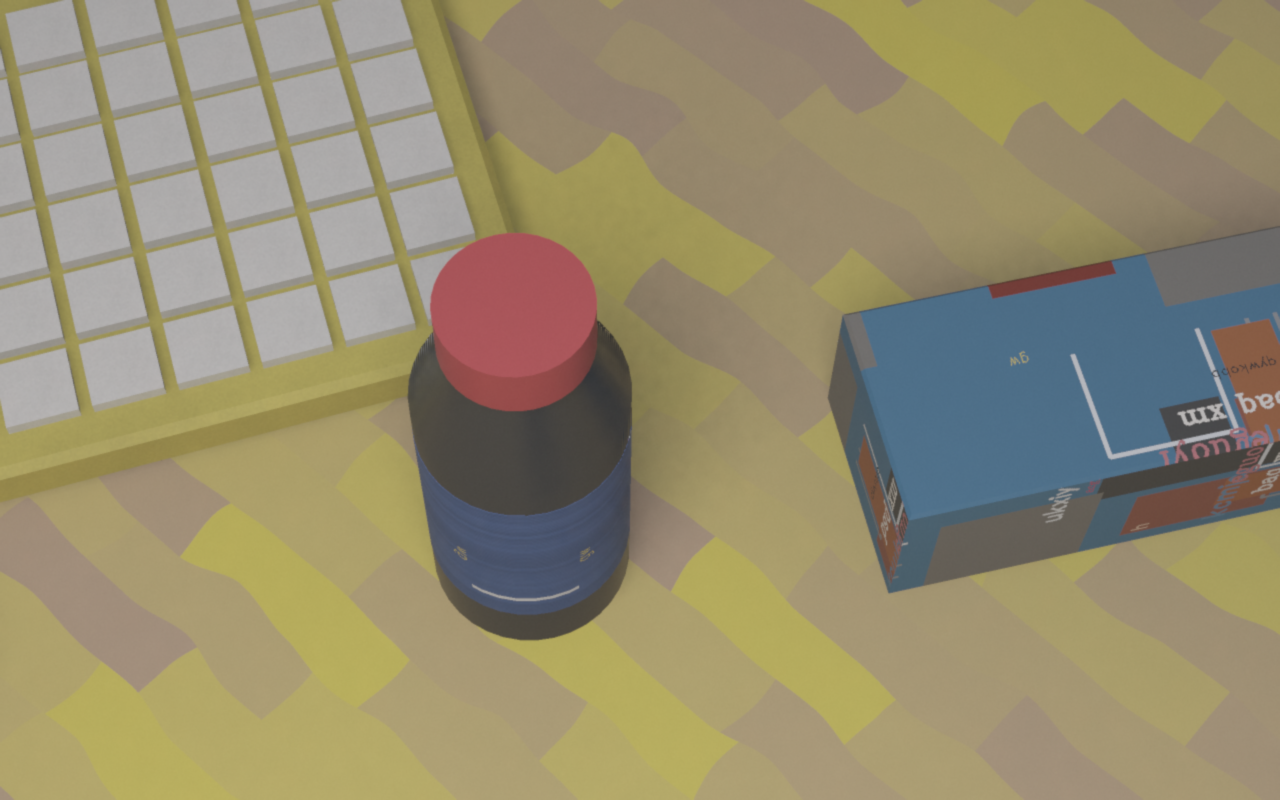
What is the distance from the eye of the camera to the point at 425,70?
553 mm

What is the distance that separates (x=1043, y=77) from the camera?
57.1cm

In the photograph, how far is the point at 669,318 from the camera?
0.538 m

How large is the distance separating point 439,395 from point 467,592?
72 millimetres

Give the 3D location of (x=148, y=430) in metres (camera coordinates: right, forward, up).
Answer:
(-0.108, 0.507, -0.007)

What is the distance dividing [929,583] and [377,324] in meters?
0.135

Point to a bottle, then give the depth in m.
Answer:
(523, 439), 0.425 m

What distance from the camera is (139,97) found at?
54.4 centimetres

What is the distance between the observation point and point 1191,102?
22.35 inches

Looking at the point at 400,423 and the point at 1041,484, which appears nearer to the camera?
the point at 1041,484

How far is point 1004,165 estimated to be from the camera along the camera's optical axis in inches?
21.99

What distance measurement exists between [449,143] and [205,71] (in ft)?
0.201

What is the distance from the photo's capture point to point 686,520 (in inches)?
20.23

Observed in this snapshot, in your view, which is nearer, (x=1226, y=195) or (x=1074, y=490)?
(x=1074, y=490)

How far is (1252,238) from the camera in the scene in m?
0.503

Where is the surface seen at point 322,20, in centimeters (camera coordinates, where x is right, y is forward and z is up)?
(-7.6, 55.5, 9.1)

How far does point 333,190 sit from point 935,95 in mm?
150

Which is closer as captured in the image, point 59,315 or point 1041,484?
point 1041,484
